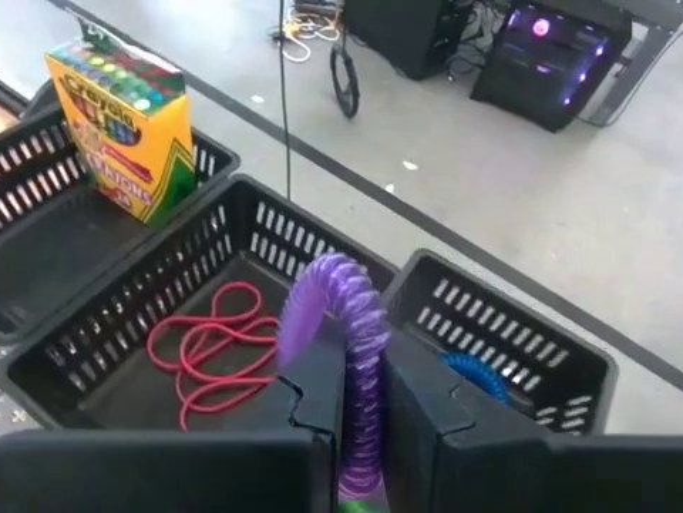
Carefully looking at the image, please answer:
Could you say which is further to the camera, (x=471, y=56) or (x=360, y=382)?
(x=471, y=56)

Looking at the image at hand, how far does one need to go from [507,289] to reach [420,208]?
429 millimetres

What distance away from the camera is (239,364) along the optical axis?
0.817ft

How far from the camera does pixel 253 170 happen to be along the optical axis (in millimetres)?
1728

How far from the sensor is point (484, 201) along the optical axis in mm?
1856

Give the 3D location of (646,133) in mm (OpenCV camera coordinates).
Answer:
(1545, -623, 2392)

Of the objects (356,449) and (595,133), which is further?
(595,133)

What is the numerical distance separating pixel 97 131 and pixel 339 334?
22.1 cm

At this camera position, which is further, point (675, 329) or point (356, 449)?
point (675, 329)

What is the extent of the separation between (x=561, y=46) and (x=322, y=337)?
7.695 feet

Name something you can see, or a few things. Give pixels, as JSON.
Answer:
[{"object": "purple rubber band", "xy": [345, 321]}]

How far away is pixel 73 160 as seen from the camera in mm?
288

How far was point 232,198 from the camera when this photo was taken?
262 mm

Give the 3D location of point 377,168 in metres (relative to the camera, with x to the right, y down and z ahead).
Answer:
(0.143, -0.349, 1.854)

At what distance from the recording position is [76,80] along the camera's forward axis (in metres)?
0.23

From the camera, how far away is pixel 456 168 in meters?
1.95

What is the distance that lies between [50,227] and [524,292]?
5.124 feet

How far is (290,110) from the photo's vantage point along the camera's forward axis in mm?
1975
